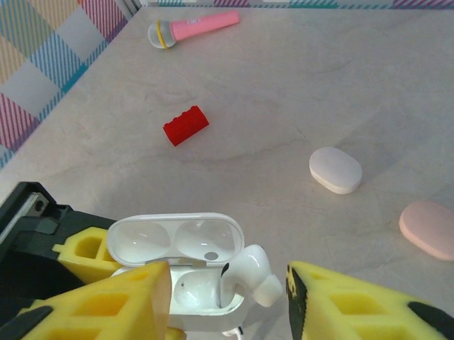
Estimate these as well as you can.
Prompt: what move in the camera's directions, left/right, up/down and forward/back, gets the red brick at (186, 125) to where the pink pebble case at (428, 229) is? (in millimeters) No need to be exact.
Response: right by 240, down by 120, back by 166

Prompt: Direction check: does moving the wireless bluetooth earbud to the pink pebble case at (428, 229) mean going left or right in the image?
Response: right

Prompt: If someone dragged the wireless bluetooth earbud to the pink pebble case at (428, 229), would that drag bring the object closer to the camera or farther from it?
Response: farther

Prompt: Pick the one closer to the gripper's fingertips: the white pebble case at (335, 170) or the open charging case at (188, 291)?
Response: open charging case

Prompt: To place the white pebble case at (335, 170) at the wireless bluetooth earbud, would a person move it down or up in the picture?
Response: down

